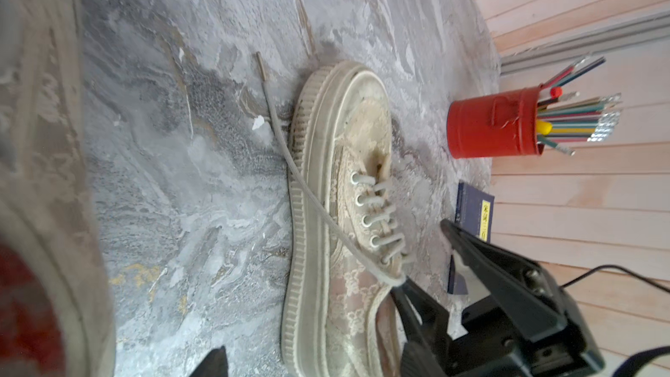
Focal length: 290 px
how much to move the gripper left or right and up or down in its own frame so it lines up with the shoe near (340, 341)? right: 0.018 m, then down: 0.084 m
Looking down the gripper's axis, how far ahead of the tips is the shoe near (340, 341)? 0.070 m
